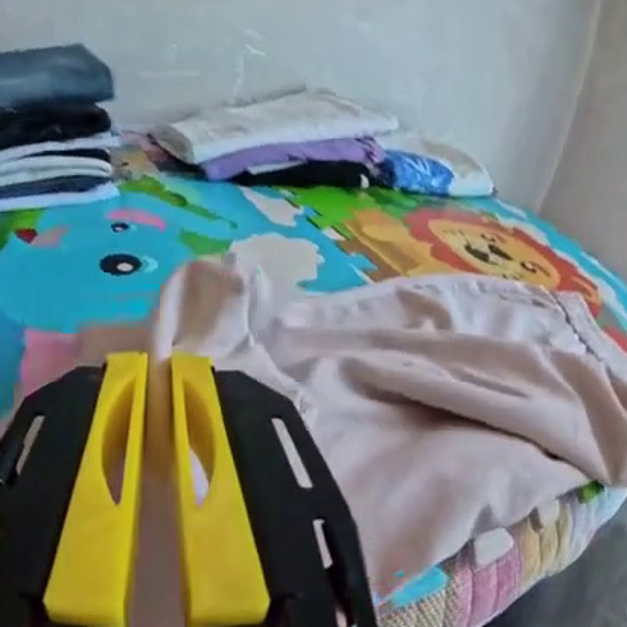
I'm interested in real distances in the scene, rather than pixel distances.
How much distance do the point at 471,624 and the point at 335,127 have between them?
3.224 ft

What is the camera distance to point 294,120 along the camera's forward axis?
97.1cm

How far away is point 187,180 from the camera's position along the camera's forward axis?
2.840 ft

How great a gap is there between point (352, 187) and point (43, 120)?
0.718m

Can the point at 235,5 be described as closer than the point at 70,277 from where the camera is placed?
No

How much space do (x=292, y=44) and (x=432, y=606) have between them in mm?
1353

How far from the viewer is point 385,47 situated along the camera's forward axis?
132.7 centimetres

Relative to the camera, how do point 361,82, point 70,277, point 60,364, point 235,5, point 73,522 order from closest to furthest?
point 73,522
point 60,364
point 70,277
point 235,5
point 361,82

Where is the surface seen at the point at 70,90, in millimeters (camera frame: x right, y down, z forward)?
(-377, -391, 590)

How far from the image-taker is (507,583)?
1.263ft

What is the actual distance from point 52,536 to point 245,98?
4.409 feet

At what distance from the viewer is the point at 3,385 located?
314mm

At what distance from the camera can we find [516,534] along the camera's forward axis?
0.383 meters

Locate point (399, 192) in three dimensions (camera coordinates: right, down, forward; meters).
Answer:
(0.237, -0.314, 1.140)

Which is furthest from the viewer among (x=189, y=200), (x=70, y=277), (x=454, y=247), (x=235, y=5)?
(x=235, y=5)

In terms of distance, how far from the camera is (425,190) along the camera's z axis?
1.177 m

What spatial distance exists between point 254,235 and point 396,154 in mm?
636

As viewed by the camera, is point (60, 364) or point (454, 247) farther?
point (454, 247)

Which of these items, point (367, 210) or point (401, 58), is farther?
point (401, 58)

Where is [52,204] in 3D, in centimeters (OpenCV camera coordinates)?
(-43.6, -20.0, 63.2)

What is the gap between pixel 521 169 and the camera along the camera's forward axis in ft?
6.681

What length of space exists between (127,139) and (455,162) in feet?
3.215

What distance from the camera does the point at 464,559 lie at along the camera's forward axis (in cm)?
35.2
